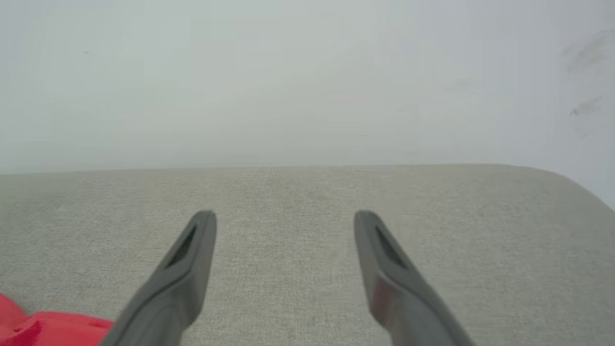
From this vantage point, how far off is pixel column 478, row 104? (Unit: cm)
62.6 cm.

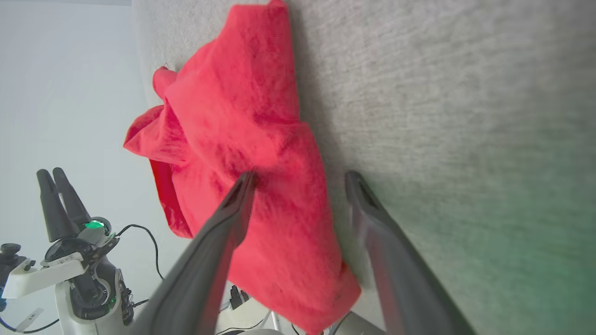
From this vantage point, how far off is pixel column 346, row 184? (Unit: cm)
9.6 cm.

